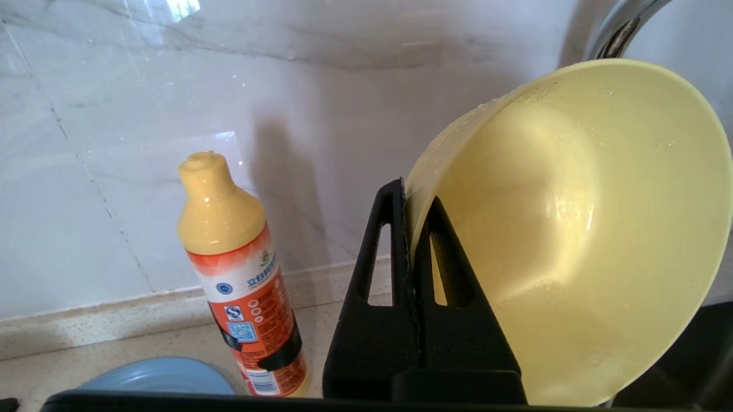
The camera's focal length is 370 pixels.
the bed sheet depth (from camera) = bed sheet not visible
the spot at <48, 134> camera distance = 0.329 m
can see the detergent bottle = YES
